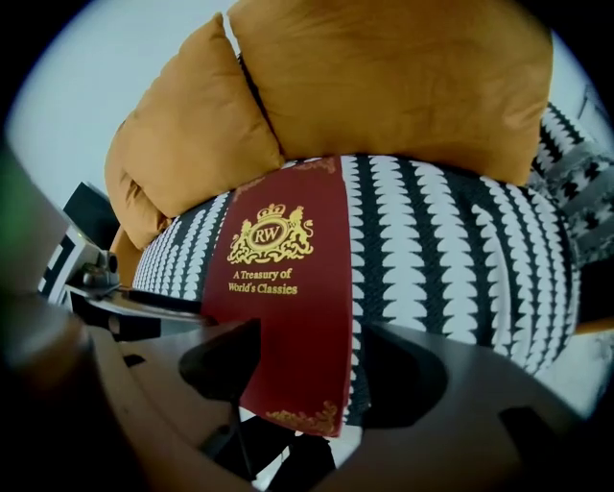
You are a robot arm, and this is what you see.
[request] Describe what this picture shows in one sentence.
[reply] A gripper is in front of a dark red item with gold lettering, which rests on a black and white patterned seat with mustard-coloured cushions behind it.
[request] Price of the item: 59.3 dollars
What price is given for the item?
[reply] 59.3 dollars
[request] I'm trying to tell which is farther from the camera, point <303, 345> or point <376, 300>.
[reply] Point <376, 300>
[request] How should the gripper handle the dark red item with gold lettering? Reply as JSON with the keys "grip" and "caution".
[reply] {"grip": "close the fingers gently on its two opposite sides", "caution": "avoid scraping the gold decoration on the cover"}
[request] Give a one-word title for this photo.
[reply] Classics
